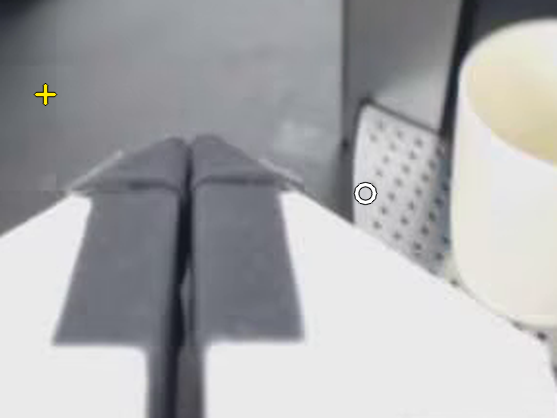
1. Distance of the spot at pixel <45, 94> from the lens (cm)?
From where the picture was taken, the spot at pixel <45, 94> is about 59.4 centimetres away.
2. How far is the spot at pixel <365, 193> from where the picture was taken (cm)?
From the viewpoint of this photo, the spot at pixel <365, 193> is 51.8 centimetres away.
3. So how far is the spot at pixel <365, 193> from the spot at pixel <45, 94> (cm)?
Taking depth into account, the spot at pixel <365, 193> and the spot at pixel <45, 94> are 17.4 centimetres apart.
